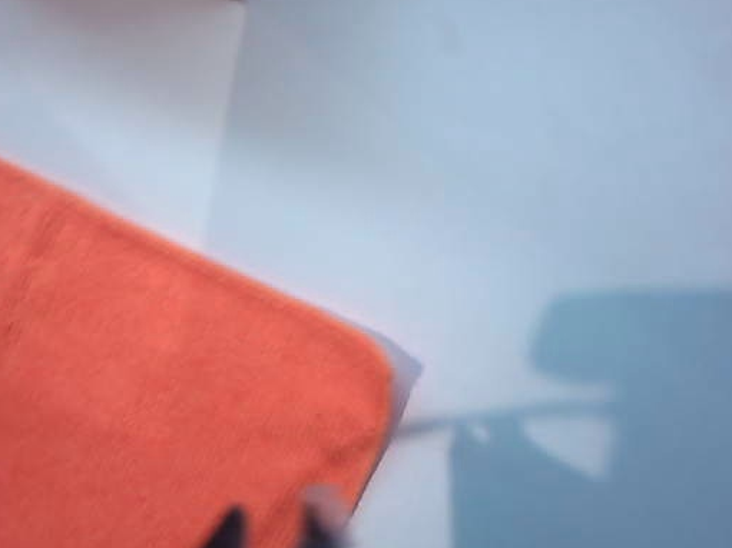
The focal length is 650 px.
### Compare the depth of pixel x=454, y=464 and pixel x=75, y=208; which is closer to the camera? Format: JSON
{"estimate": "pixel x=454, y=464"}

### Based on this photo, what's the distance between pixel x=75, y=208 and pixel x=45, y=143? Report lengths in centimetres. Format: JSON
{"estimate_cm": 3.6}

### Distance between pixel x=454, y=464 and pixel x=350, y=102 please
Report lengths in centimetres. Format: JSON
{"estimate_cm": 13.4}

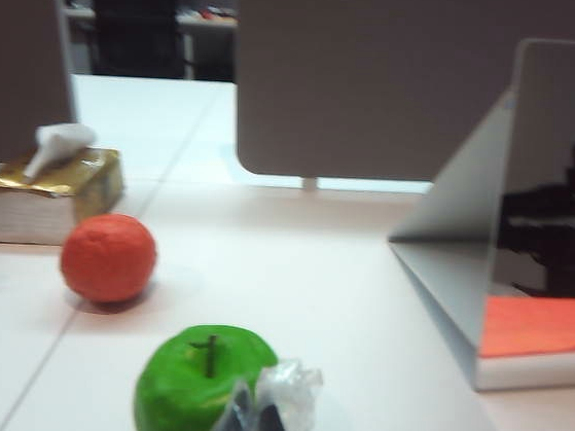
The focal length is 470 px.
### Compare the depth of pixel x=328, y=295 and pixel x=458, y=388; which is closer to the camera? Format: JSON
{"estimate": "pixel x=458, y=388"}

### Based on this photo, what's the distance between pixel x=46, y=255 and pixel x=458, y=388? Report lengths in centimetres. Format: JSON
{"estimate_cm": 38.7}

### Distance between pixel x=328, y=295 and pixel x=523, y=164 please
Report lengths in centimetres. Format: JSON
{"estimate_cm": 20.0}

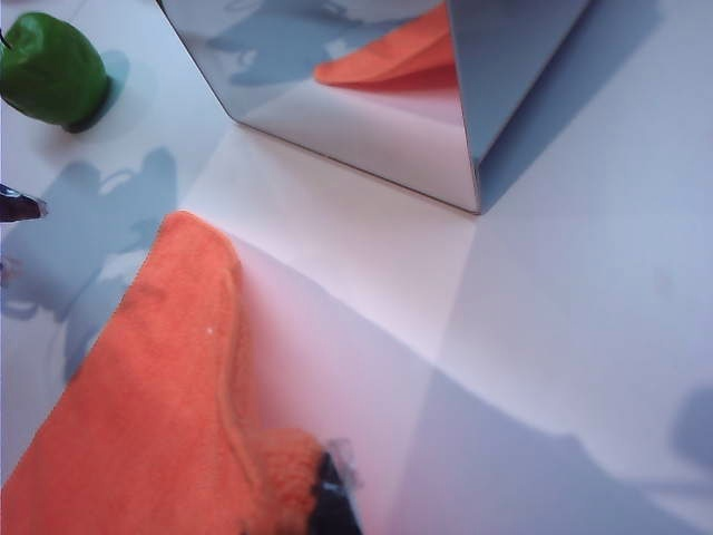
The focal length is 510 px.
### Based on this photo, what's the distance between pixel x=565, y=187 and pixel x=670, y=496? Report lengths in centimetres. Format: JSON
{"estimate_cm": 13.2}

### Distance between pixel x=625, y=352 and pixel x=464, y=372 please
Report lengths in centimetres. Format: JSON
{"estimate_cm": 6.5}

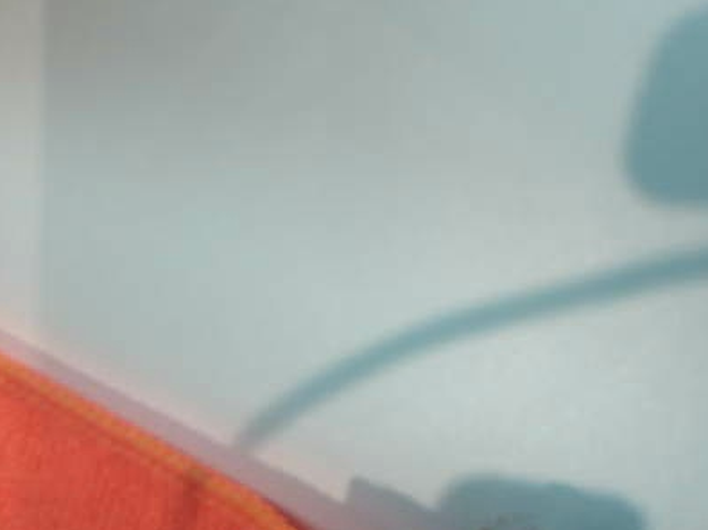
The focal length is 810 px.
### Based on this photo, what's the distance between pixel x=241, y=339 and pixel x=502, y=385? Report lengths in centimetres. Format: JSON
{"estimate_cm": 4.3}

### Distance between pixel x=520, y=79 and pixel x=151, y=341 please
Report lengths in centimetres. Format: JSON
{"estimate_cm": 7.3}

